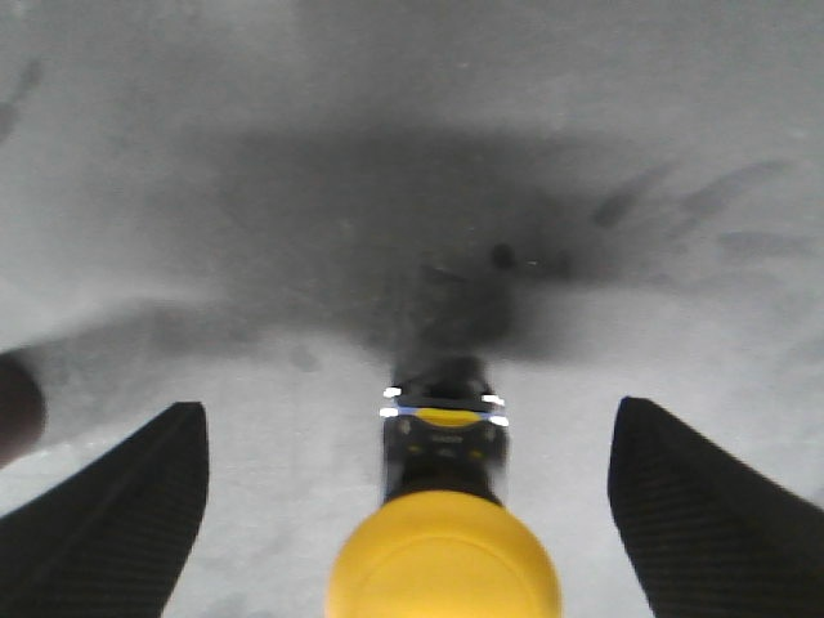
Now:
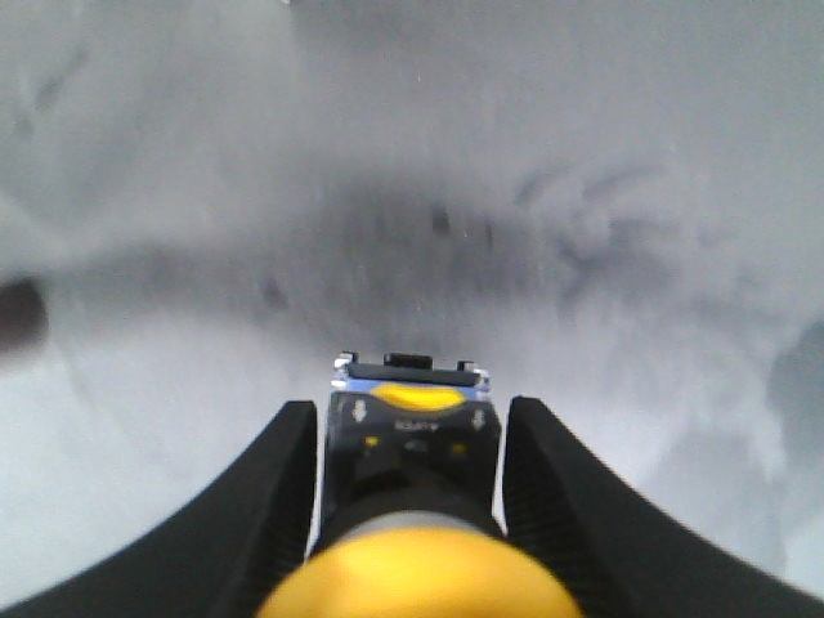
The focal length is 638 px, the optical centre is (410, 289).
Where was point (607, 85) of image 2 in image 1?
[713, 55]
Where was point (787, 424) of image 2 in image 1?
out of view
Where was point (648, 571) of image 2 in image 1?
on the gripper
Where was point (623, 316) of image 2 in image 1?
[734, 353]
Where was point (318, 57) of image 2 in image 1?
[331, 46]
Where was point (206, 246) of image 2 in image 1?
[217, 300]
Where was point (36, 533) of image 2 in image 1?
out of view
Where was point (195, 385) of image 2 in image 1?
[223, 462]
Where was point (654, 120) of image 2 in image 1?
[776, 98]
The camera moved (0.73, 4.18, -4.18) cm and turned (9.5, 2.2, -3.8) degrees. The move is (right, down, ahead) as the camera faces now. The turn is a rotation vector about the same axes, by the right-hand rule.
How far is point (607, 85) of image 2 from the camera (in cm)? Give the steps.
In image 1: (713, 55)
Lens distortion: small
Corrected for the turn = (713, 55) rotated by (-9.5, -2.2, 3.8) degrees = (682, 190)
Disparity in y = 190 - 85 = 105 px
Pixels from centre = 190 - 289 = -99 px
Depth = (focal length × move down - pixels from centre × move ahead) / disparity = (638 × 4.18 - (-99) × (-4.18)) / 105 = (2666.84 - 413.82) / 105 = 2253.02 / 105 = 21.5 cm
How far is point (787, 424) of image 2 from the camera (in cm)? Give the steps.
In image 1: out of view, so can't triangulate
Depth by eye ≈ 20.7 cm
